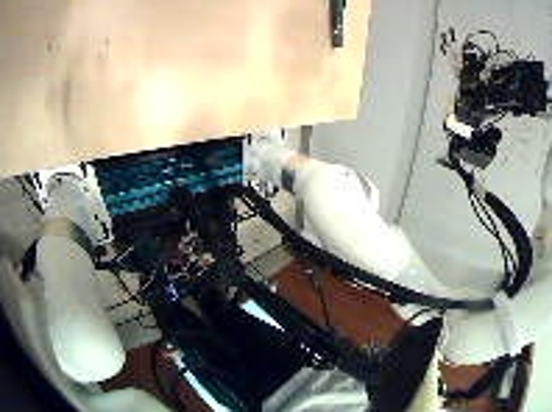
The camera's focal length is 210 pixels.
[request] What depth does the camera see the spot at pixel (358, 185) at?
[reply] 30 centimeters
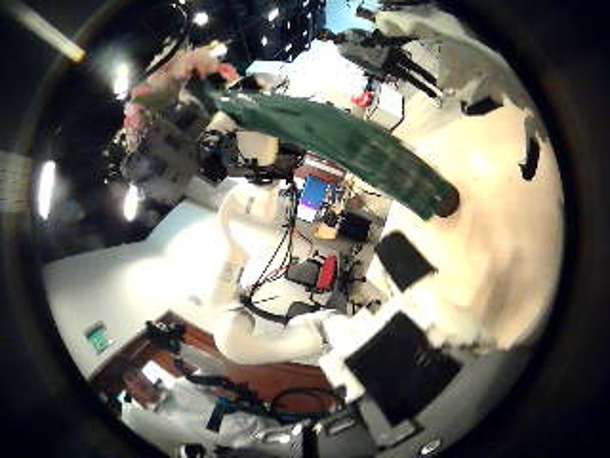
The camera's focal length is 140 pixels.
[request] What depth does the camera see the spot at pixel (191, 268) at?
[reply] 167 centimeters
